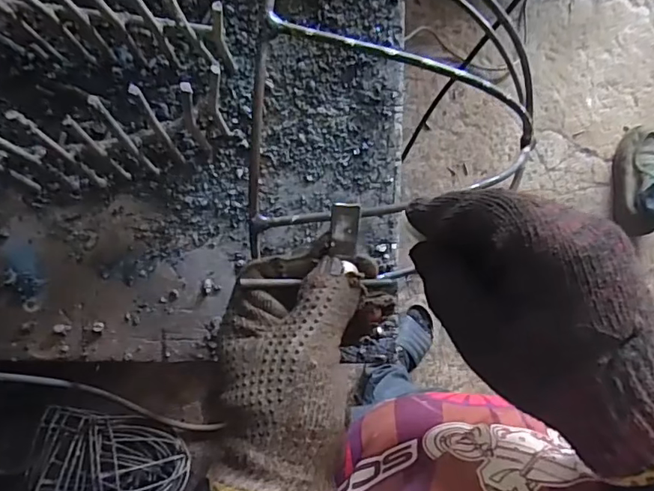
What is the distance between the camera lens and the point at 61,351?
33.3 cm

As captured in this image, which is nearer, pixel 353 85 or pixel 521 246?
pixel 521 246

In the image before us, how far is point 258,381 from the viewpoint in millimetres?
255

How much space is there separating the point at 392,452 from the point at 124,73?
0.973 ft

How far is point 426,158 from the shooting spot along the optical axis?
4.322ft

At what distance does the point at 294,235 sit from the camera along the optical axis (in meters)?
0.358

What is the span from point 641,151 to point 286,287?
138.2 cm

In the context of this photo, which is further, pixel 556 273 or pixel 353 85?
pixel 353 85

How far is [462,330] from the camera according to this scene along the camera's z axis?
239 mm

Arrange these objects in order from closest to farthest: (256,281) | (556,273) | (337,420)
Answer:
(556,273), (337,420), (256,281)

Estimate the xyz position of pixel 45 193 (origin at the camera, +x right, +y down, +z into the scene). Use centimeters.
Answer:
(-18.3, -3.4, 34.5)

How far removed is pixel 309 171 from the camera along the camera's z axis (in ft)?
1.192

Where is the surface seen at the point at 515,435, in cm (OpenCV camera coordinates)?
(11.0, 11.1, 29.5)

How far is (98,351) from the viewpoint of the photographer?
1.095 feet

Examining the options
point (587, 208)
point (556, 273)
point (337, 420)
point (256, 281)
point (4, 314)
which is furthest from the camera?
point (587, 208)

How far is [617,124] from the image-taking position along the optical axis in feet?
4.553

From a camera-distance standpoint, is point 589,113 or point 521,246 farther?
point 589,113

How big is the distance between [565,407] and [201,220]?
24.7cm

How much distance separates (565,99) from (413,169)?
0.478 m

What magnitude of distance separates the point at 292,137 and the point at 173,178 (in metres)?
0.085

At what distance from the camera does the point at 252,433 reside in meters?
0.251

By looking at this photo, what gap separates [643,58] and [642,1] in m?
0.167

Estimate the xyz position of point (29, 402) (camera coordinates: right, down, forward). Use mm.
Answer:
(-662, 350, 1166)
